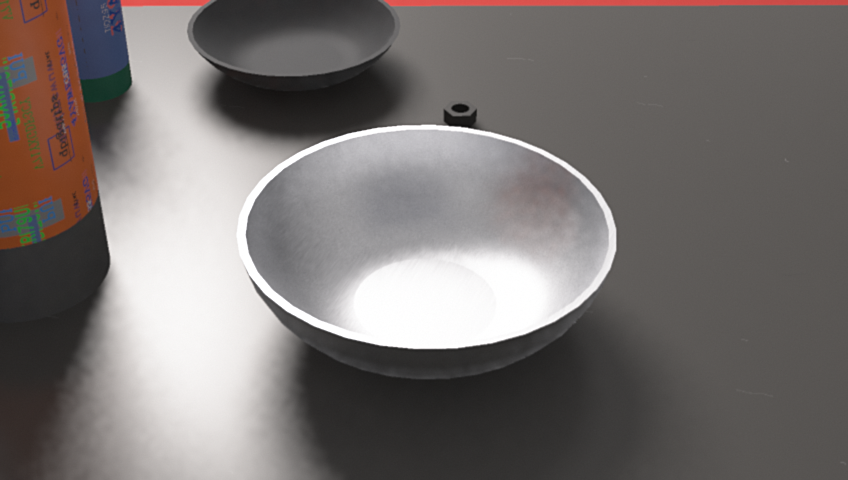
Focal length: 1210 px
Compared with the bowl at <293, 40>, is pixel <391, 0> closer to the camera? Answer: No
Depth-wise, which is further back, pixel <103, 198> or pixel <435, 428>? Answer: Pixel <103, 198>
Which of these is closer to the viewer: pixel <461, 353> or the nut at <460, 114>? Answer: Pixel <461, 353>
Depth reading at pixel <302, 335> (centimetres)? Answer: 47.4 cm
